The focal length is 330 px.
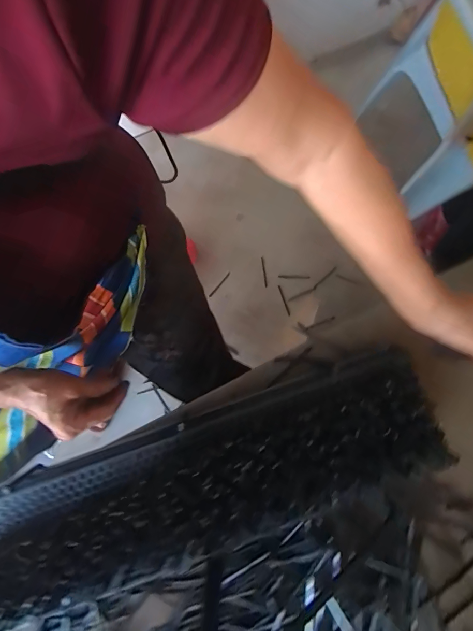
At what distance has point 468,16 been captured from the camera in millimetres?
464

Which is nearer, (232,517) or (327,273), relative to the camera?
(232,517)

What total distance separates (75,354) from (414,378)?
442 mm

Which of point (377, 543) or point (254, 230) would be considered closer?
point (377, 543)

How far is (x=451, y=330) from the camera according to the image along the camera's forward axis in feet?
1.211

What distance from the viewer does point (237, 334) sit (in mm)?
1021

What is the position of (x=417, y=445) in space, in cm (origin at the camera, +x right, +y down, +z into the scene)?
(20.7, 14.2, 40.9)

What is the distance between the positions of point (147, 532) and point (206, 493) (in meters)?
0.074

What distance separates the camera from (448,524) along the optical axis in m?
0.509

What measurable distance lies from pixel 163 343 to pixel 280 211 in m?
0.738

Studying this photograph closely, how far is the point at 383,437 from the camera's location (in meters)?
0.400

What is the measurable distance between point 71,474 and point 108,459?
0.047m

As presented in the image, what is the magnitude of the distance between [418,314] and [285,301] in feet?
2.290

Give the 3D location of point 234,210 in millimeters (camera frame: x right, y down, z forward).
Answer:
(-11, -374, 1095)

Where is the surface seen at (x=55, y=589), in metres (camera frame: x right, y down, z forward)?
(-0.193, 0.282, 0.378)

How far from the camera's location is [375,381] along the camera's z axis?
0.421 meters

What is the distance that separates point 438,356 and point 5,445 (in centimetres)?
69.1

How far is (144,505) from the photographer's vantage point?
379 mm

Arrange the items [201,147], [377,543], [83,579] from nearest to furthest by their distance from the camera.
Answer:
[83,579] → [377,543] → [201,147]

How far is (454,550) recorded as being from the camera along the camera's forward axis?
50.4cm

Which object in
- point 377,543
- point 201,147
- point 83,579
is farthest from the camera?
point 201,147

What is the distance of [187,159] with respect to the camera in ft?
3.520
